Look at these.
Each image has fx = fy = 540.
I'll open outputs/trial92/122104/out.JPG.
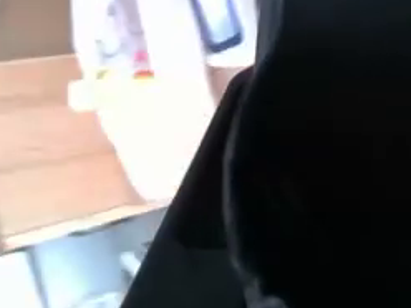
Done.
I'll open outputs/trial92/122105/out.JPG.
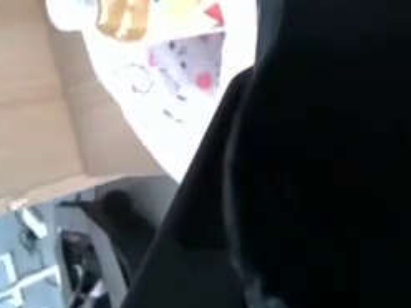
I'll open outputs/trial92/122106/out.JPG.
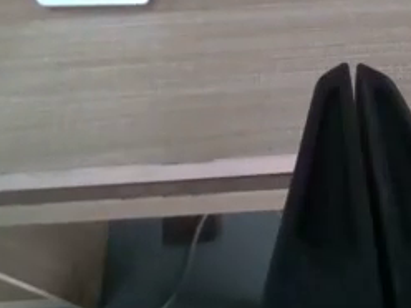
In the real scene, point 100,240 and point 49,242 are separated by 18.4 cm, point to point.
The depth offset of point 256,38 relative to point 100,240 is -70.0 cm.
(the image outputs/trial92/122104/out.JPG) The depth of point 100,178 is 113.7 cm.
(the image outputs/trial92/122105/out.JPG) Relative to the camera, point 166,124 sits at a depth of 47.2 cm.
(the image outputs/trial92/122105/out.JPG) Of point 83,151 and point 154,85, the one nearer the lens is point 154,85.
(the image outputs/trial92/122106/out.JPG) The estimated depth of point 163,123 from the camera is 39.0 cm.
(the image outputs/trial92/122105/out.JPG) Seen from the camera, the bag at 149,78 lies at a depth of 48.7 cm.
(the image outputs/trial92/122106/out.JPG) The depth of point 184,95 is 39.6 cm.
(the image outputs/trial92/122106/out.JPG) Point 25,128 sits 41.0 cm from the camera.
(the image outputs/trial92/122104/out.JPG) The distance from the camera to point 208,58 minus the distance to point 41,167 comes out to -39.3 cm.
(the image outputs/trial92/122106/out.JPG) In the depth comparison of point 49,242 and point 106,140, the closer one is point 106,140.
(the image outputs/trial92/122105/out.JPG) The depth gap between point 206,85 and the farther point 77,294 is 139.9 cm.
